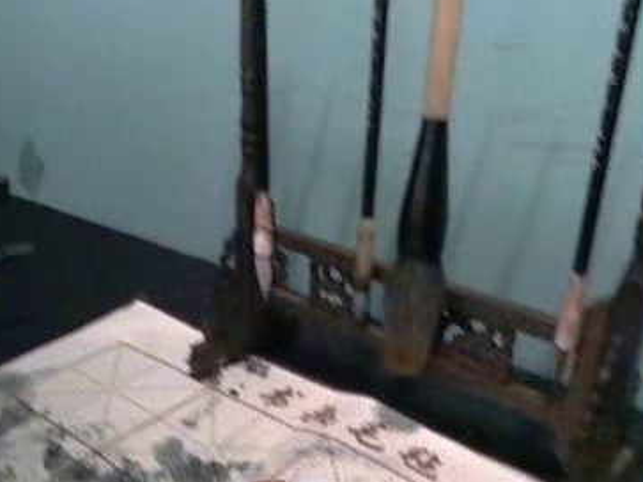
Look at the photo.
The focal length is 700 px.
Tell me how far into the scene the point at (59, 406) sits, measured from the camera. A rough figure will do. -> 45 centimetres.
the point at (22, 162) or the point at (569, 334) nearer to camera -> The point at (569, 334).
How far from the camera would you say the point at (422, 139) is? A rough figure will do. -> 35 centimetres.
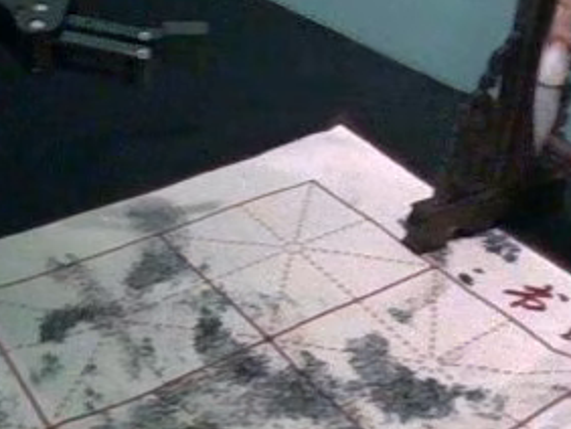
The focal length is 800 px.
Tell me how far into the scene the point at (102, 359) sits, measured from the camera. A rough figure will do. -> 33 centimetres.
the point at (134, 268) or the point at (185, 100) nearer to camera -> The point at (134, 268).
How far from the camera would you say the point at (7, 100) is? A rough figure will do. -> 54 centimetres.
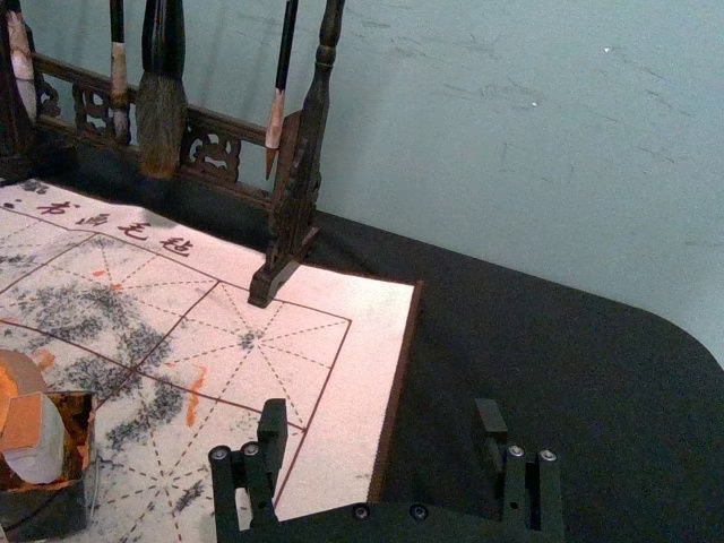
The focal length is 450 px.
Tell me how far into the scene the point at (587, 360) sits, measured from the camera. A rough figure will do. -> 34 centimetres.
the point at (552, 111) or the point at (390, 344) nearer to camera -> The point at (390, 344).
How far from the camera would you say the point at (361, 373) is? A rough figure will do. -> 28 centimetres.
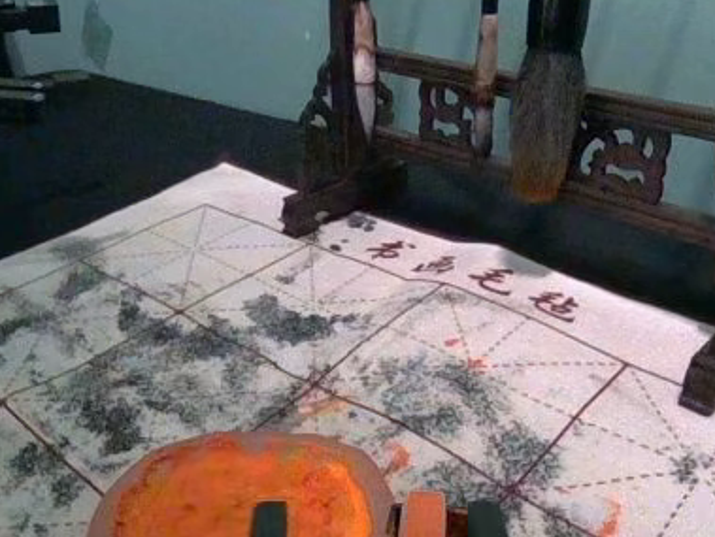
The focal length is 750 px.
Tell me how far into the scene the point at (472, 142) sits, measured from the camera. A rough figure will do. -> 40 centimetres.
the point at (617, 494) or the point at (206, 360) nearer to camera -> The point at (617, 494).
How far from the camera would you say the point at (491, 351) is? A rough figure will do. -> 34 centimetres.
